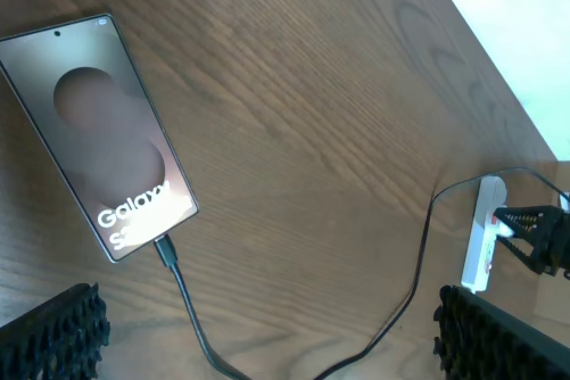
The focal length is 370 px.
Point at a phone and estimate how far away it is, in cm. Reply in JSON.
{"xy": [64, 62], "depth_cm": 23.9}
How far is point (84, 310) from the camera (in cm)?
9.1
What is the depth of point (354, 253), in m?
0.456
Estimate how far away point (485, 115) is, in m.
0.690
